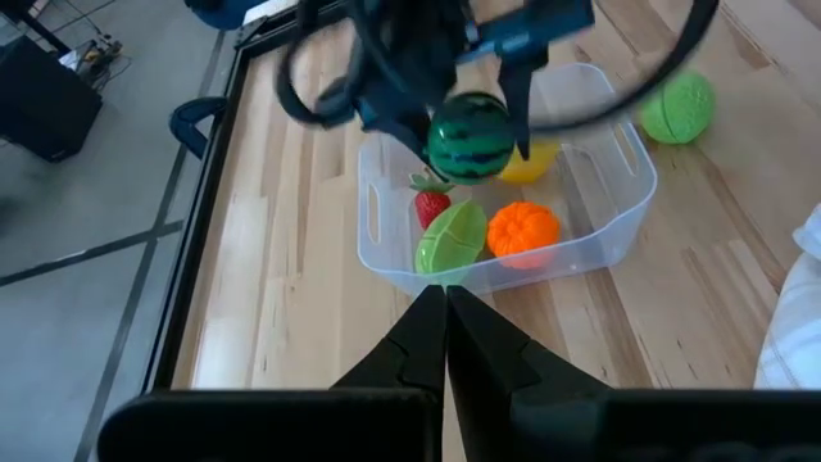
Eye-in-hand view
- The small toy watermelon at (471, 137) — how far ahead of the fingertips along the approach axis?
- 16.2 cm.
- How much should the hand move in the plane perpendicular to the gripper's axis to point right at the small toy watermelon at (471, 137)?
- 2.5 cm to the right, then 2.5 cm up.
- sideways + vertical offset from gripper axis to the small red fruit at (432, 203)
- 0.6 cm to the right, then 4.5 cm down.
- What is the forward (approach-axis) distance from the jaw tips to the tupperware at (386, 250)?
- 24.0 cm.
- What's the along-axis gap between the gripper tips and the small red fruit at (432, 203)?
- 26.2 cm.
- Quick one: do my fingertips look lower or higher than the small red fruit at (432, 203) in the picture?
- Lower.
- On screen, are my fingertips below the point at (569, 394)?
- No.
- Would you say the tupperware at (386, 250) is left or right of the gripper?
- Left.
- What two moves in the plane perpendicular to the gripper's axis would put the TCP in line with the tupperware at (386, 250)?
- 3.4 cm to the left, then 8.1 cm down.
